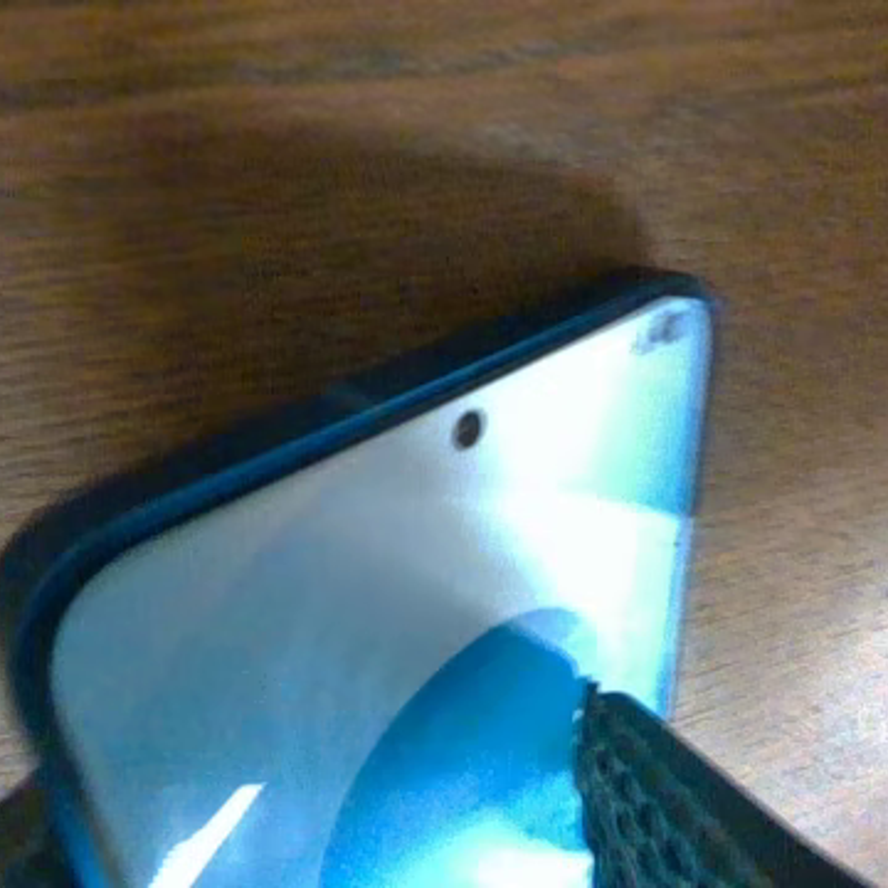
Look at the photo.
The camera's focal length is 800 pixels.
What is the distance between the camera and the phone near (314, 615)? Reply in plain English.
The depth is 7.9 centimetres.

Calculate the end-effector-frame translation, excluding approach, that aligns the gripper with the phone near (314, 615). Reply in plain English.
Go 0.8 centimetres left and 2.3 centimetres up.

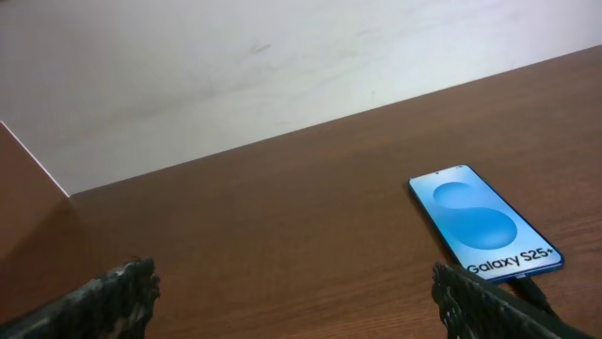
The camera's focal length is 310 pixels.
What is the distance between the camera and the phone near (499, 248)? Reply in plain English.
The depth is 26.6 centimetres.

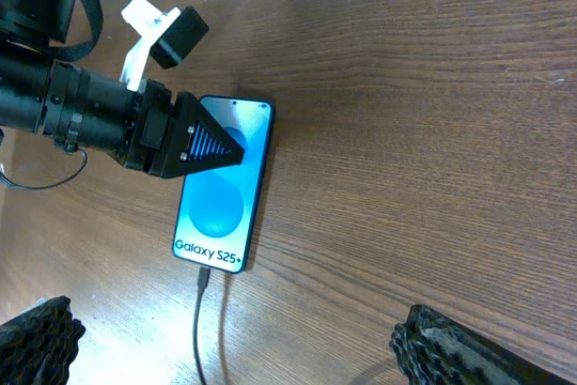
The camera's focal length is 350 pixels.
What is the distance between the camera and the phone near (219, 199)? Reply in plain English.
The depth is 32.8 centimetres.

